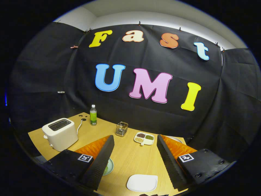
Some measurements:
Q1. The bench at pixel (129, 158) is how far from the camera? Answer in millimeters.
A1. 413 millimeters.

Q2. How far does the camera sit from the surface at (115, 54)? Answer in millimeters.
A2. 826 millimeters.

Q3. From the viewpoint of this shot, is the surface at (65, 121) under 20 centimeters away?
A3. No.

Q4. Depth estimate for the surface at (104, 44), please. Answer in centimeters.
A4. 85 centimeters.

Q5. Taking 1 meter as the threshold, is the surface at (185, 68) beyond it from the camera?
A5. No.

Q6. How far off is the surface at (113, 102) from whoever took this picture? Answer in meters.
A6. 0.89 meters.

